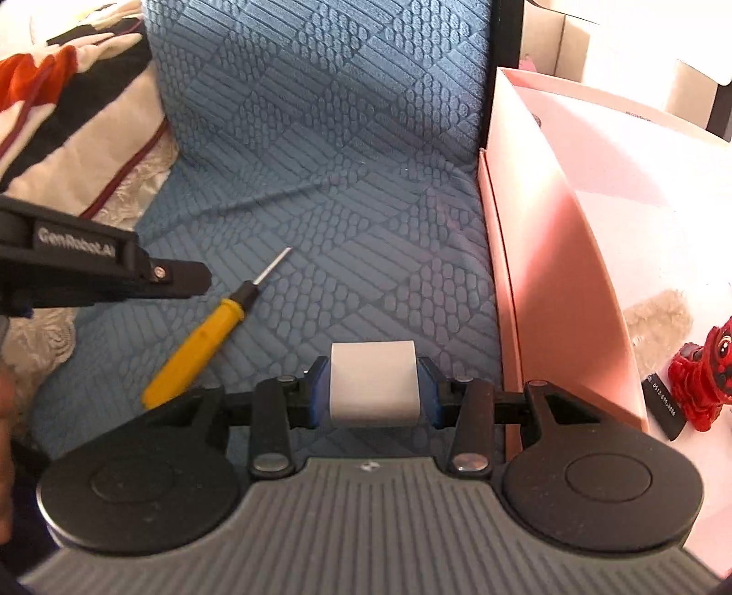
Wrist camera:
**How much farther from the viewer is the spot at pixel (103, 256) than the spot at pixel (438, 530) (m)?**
0.05 metres

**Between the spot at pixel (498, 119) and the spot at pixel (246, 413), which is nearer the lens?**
the spot at pixel (246, 413)

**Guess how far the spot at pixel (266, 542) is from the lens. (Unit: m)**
0.04 metres

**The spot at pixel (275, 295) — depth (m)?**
0.25 metres

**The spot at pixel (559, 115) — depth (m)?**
0.25 metres

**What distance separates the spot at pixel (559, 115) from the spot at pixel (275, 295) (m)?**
0.30 metres

